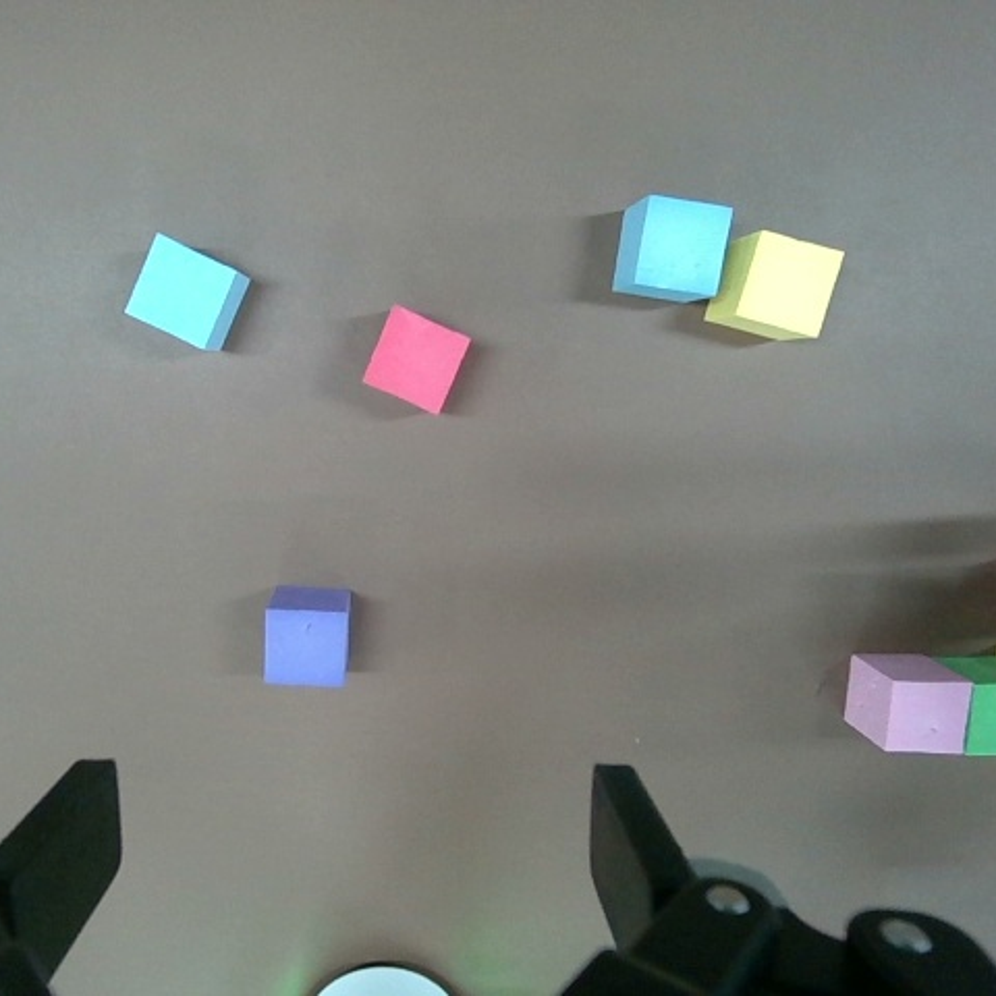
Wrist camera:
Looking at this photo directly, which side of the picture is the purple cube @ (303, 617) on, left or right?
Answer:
left
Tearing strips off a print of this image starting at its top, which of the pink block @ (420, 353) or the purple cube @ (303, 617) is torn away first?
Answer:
the pink block
